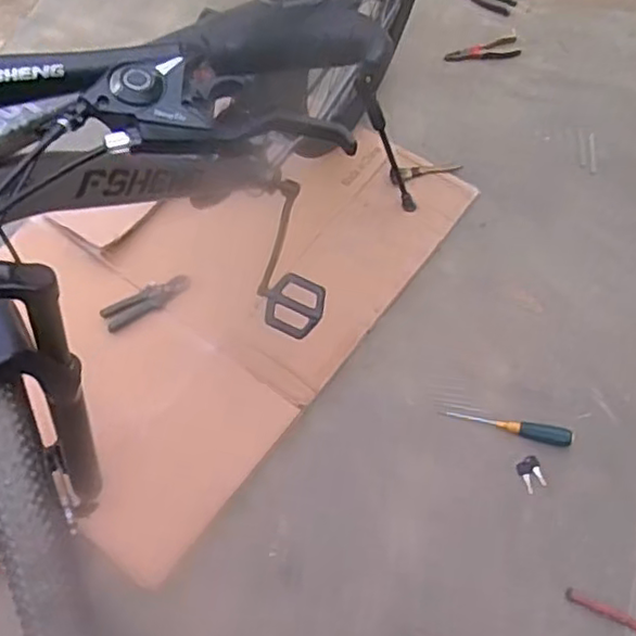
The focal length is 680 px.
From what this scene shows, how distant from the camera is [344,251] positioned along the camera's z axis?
1291 mm

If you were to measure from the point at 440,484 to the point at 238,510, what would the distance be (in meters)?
0.340

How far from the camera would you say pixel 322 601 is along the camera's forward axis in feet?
3.544

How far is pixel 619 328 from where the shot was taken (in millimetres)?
1211

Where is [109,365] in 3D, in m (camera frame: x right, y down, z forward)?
(-0.381, 0.086, 1.242)

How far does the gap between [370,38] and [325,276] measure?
417 millimetres

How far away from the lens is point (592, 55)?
1486 mm

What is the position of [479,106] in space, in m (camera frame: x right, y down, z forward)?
(0.343, -0.449, 1.452)

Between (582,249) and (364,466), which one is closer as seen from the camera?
(364,466)

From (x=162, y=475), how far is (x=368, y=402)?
37.8cm

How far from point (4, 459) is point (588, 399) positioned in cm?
92.9

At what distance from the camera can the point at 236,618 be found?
1.088 m

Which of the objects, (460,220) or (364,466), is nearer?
(364,466)

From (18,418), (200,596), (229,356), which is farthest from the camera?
(229,356)

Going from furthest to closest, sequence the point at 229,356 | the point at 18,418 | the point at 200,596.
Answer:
the point at 229,356 > the point at 200,596 > the point at 18,418

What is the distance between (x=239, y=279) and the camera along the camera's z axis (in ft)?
4.093

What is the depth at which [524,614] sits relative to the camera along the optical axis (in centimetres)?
104.8

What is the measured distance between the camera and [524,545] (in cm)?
109.0

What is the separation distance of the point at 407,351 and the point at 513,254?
0.284 meters

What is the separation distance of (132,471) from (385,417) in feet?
1.473

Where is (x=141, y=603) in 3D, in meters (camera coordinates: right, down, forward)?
(-0.281, 0.456, 1.087)

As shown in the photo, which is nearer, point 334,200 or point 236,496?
point 236,496

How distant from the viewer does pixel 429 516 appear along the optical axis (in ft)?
3.621
